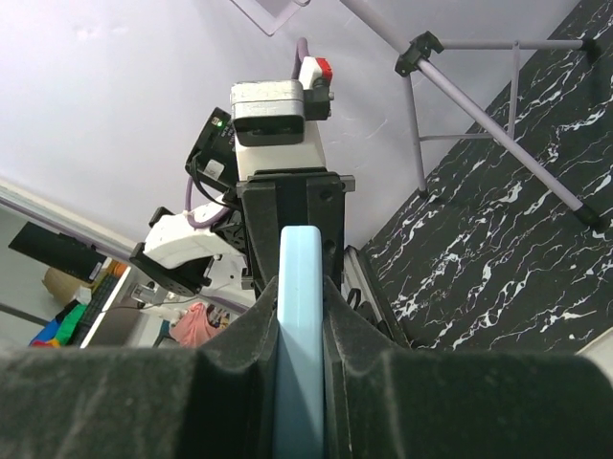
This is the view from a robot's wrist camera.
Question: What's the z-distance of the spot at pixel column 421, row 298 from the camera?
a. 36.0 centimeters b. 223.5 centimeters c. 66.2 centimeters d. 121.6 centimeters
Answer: c.

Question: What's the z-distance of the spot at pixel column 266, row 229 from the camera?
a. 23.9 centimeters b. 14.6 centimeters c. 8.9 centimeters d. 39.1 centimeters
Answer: a.

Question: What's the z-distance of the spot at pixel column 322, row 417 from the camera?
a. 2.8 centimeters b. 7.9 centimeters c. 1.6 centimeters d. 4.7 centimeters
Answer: b.

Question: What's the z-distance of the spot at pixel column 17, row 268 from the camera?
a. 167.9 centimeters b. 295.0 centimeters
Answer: b.

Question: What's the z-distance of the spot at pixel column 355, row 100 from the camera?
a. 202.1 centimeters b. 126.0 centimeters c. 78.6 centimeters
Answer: c.

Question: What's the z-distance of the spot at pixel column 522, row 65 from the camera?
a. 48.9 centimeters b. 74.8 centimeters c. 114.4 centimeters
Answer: b.

